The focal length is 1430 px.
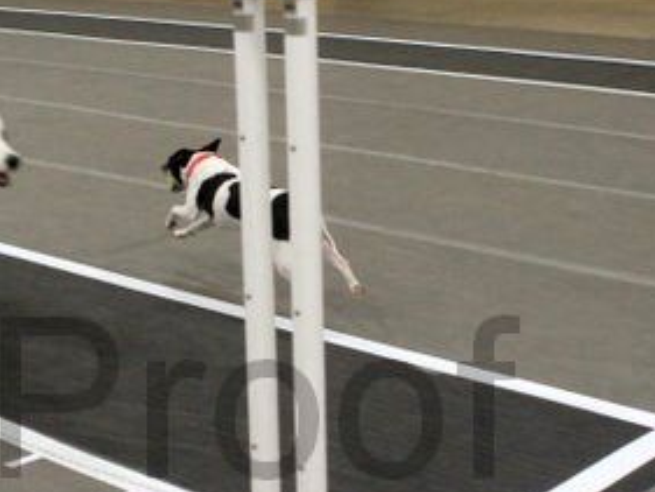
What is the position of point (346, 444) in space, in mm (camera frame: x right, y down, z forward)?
(54, 578, 4165)

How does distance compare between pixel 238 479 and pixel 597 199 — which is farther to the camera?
pixel 597 199

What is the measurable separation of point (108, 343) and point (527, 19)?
837cm

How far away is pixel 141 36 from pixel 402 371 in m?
8.06

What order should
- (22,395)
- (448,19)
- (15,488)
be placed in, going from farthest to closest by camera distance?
(448,19), (22,395), (15,488)

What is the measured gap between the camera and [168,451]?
4.14m

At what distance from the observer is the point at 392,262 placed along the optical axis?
5.98m

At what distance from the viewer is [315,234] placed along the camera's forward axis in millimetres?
2845

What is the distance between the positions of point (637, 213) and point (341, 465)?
302 cm

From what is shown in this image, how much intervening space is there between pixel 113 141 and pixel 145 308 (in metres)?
3.08

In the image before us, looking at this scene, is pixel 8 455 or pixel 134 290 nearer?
pixel 8 455

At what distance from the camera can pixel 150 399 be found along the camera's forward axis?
4.53 m

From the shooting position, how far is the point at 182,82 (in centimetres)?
1002

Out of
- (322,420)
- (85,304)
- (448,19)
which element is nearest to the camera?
(322,420)

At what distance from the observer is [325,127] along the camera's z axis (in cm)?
857

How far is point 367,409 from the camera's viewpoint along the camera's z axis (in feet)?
14.5

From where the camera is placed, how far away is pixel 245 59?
9.27 ft

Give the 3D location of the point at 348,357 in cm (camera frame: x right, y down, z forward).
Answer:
(7, 38, 487)

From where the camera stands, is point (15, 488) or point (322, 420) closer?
point (322, 420)

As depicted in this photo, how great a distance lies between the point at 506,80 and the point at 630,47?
1.63m

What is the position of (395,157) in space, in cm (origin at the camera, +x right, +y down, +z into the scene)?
(37, -48, 780)

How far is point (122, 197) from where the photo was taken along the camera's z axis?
23.3 feet

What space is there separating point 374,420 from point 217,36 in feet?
26.6
